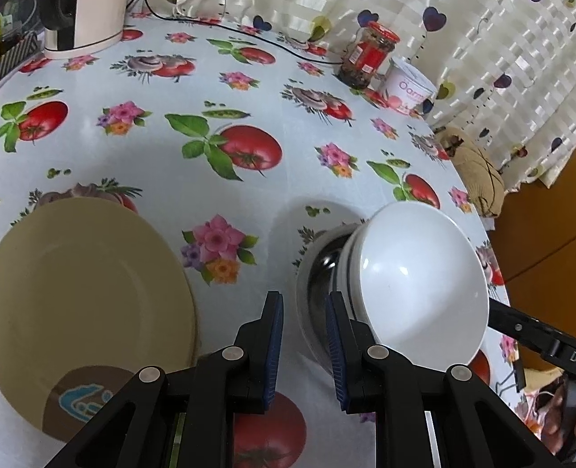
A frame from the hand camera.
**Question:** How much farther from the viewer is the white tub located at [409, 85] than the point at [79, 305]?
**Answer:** 30.3 centimetres.

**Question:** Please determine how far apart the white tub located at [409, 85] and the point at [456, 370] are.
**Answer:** 51.7 centimetres.

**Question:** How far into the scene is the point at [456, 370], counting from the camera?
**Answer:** 6.2 centimetres.

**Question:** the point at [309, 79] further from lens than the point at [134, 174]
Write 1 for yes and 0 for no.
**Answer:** 1

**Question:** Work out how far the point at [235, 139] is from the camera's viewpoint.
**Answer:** 26.4 centimetres.

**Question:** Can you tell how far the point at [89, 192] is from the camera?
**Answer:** 17.8 centimetres.

